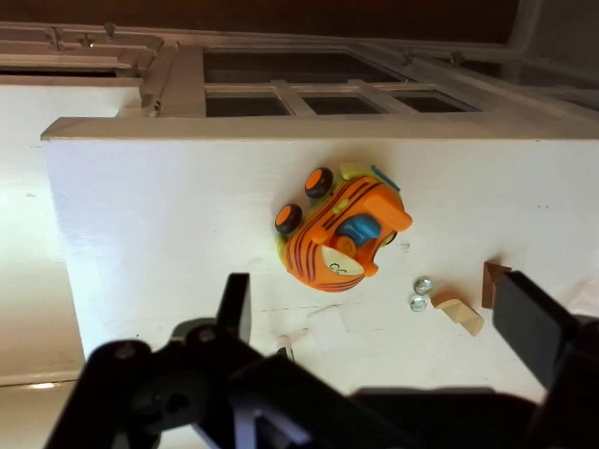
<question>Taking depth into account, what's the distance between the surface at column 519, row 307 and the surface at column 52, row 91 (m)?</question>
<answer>0.570 meters</answer>
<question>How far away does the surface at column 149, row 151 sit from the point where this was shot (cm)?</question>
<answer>36.6 centimeters</answer>
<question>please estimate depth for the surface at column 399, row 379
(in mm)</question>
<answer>563 millimeters</answer>
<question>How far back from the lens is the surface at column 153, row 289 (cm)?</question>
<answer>43.3 centimeters</answer>
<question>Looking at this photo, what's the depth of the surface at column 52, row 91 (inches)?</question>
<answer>21.4 inches</answer>
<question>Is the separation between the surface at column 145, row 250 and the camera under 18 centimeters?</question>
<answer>no</answer>
